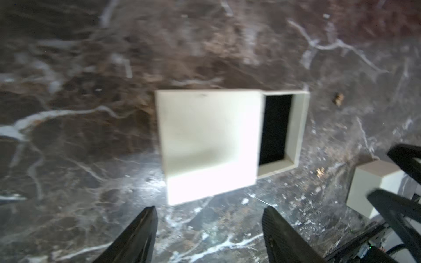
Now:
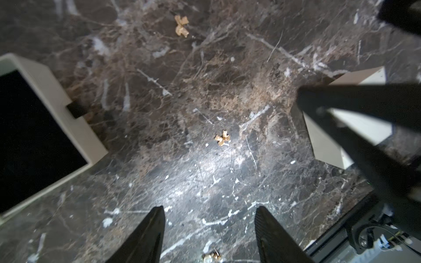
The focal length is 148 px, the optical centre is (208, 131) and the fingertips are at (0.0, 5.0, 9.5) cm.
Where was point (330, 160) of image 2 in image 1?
[360, 209]
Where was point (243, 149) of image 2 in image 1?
[323, 183]
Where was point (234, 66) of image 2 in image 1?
[344, 132]
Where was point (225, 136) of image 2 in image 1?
[322, 171]
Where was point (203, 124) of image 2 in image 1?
[317, 159]
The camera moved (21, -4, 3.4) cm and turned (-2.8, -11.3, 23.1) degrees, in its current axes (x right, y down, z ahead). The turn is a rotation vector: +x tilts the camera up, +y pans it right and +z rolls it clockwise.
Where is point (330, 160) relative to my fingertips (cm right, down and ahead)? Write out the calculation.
Match in image 1: (360, 209)
Lens distortion: small
Without the rotation = (360, 209) rotated by (2.8, 11.3, -23.1) degrees = (458, 132)
Shift in x = 458 - 330 = 128 px
Pixels from centre = 458 - 208 = 250 px
Depth = (focal length * move right - pixels from centre * move ahead) / shift = (148 * 21 - 250 * 3.4) / 128 = (3108 - 850) / 128 = 2258 / 128 = 17.6 cm
Right of the camera: about 14.7 cm
Down from the camera: about 3.3 cm
Offset = (right, down, depth) - fingertips = (14.7, 3.3, 17.6) - (0.0, 5.0, 9.5) = (14.7, -1.7, 8.1) cm
Between the fingers? no
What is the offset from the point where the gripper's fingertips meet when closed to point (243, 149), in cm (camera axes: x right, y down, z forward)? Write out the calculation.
Match in image 1: (323, 183)
Lens distortion: small
Without the rotation = (323, 183) rotated by (2.8, 11.3, -23.1) degrees = (390, 120)
Shift in x = 390 - 243 = 147 px
Pixels from centre = 390 - 208 = 182 px
Depth = (focal length * move right - pixels from centre * move ahead) / shift = (148 * 21 - 182 * 3.4) / 147 = (3108 - 618.8) / 147 = 2489.2 / 147 = 16.9 cm
Right of the camera: about 4.1 cm
Down from the camera: about 1.9 cm
Offset = (right, down, depth) - fingertips = (4.1, 1.9, 16.9) - (0.0, 5.0, 9.5) = (4.1, -3.1, 7.4) cm
Between the fingers? no
